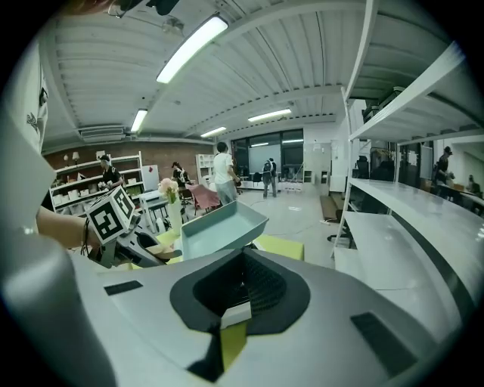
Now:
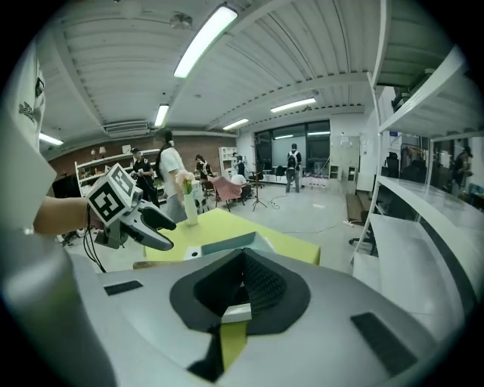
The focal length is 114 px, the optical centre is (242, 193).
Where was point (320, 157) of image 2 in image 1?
[294, 163]
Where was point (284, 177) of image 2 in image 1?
[261, 183]
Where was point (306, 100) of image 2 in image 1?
[282, 110]
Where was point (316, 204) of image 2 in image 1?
[293, 207]
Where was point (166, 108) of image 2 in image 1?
[144, 113]
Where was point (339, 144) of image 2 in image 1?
[311, 151]
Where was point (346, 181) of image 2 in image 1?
[320, 184]
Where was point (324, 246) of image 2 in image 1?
[306, 244]
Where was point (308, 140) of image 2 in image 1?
[282, 148]
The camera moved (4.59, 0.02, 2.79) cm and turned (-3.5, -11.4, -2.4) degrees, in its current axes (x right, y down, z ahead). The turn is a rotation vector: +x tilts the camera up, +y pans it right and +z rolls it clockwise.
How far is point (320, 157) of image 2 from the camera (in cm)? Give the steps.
In image 1: (294, 163)
Lens distortion: too large to triangulate
Depth by eye ≈ 366.2 cm
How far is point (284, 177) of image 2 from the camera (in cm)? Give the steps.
In image 1: (261, 183)
Lens distortion: small
Without the rotation = (261, 183) rotated by (3.5, 11.4, 2.4) degrees = (286, 177)
Shift in x = 286 − 284 = 2 px, too small to triangulate
Depth by eye ≈ 470.9 cm
